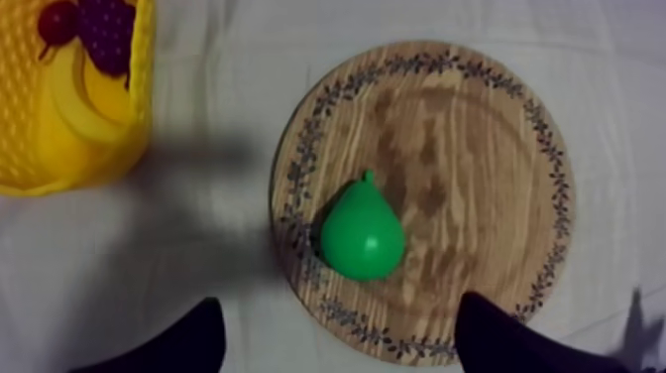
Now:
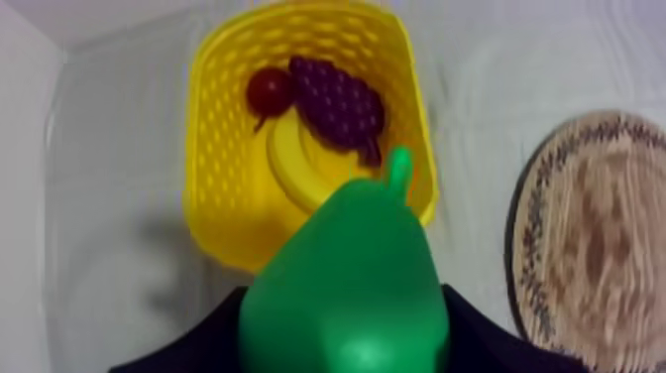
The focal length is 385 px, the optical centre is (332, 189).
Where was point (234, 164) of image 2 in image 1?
[13, 95]
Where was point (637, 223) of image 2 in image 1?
[456, 170]
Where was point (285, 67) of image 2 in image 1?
out of view
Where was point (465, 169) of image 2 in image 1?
[234, 94]
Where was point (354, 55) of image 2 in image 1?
out of view
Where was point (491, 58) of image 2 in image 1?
out of view
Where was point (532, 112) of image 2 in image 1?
[330, 34]
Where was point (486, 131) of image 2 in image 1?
[266, 53]
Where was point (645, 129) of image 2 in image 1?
[485, 67]
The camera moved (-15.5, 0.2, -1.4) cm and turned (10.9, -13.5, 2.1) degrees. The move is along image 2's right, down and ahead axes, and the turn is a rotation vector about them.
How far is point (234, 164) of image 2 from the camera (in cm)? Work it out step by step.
Same point in image 1: (13, 95)
Lens distortion: too large to triangulate
Estimated depth ≈ 37.7 cm
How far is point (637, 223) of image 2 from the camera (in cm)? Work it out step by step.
Same point in image 1: (456, 170)
Lens distortion: too large to triangulate
Estimated depth ≈ 35.5 cm
